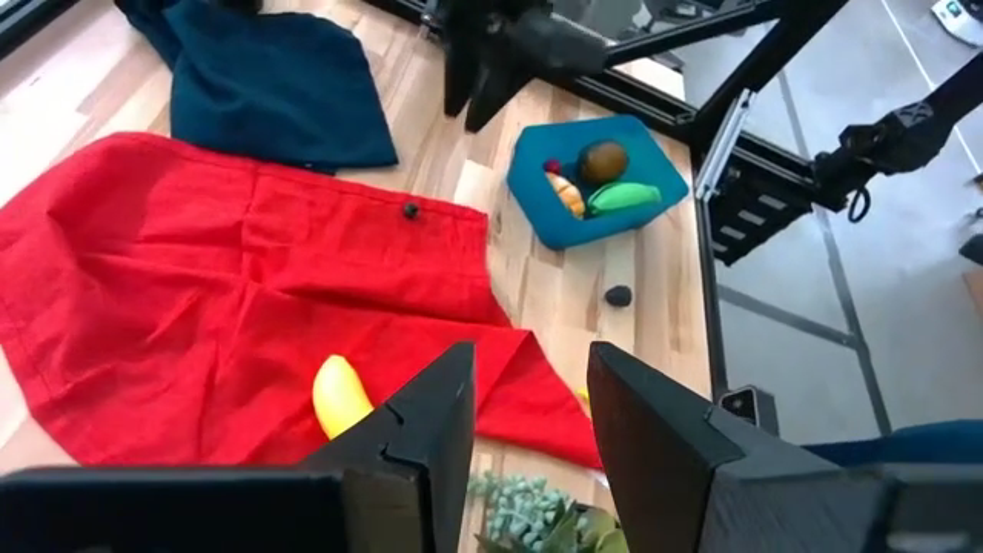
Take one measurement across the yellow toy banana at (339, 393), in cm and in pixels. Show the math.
Actual size ≈ 3.6 cm
Edge pixels: (313, 406), (360, 383)
Apparent size = √((360 − 313)² + (406 − 383)²) = 52 px
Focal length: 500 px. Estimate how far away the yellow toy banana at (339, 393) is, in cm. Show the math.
Distance from the camera = focal length × actual size / apparent size = 500 × 3.6 / 52 = 34.6 cm
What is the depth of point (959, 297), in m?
2.631
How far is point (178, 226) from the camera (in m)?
0.402
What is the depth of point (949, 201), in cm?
320.0
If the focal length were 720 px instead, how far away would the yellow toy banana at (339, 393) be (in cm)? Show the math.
Distance from the camera = focal length × actual size / apparent size = 720 × 3.6 / 52 = 49.8 cm
